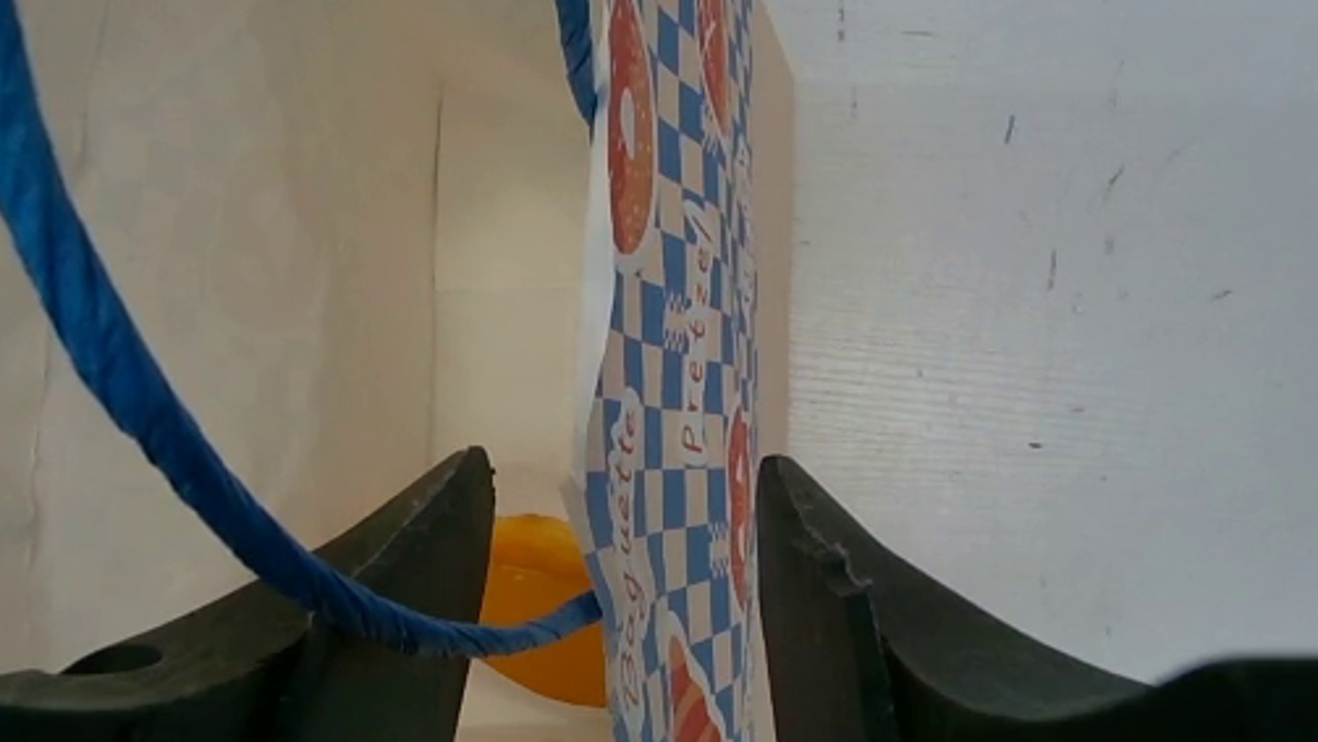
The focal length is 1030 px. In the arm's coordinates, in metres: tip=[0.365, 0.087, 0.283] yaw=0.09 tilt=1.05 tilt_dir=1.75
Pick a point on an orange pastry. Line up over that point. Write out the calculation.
Orange pastry: at (538, 570)
Going straight down, the gripper lands at: (626, 480)
Offset right in the image ≈ -0.075 m
Offset up in the image ≈ -0.023 m
Image right, in the arm's axes = (cos(yaw), sin(yaw)) = (cos(0.09), sin(0.09)) = (0.996, 0.090)
Image up, in the arm's axes = (-sin(yaw), cos(yaw)) = (-0.090, 0.996)
Move = offset right × image right + offset up × image up = -0.075 × (0.996, 0.090) + (-0.023) × (-0.090, 0.996) = (-0.073, -0.030) m
Goal = tip + move = (0.365, 0.087) + (-0.073, -0.030) = (0.292, 0.057) m
Distance to move = √((-0.073)² + (-0.030)²) = 0.079 m
Lined up before the move (within 0.02 m)? 0.079 ≥ 0.02, so no
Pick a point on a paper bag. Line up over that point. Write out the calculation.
Paper bag: at (376, 250)
Going straight down, the gripper lands at: (626, 480)
Offset right in the image ≈ -0.130 m
Offset up in the image ≈ 0.091 m
Image right, in the arm's axes = (cos(yaw), sin(yaw)) = (cos(0.09), sin(0.09)) = (0.996, 0.090)
Image up, in the arm's axes = (-sin(yaw), cos(yaw)) = (-0.090, 0.996)
Move = offset right × image right + offset up × image up = -0.130 × (0.996, 0.090) + 0.091 × (-0.090, 0.996) = (-0.138, 0.079) m
Goal = tip + move = (0.365, 0.087) + (-0.138, 0.079) = (0.227, 0.166) m
Distance to move = √((-0.138)² + 0.079²) = 0.159 m
Lined up before the move (within 0.02 m)? 0.159 ≥ 0.02, so no
